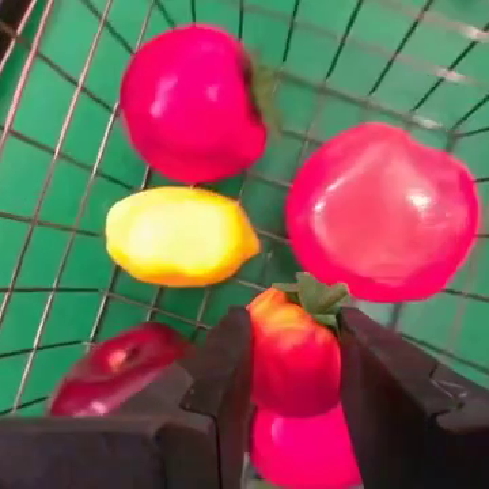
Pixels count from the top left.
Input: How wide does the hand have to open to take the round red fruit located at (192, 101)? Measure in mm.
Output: 66 millimeters
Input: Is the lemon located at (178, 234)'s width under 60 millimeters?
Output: yes
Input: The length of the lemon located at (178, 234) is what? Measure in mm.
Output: 68 millimeters
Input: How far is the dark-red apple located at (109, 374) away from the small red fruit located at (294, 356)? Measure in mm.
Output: 109 millimeters
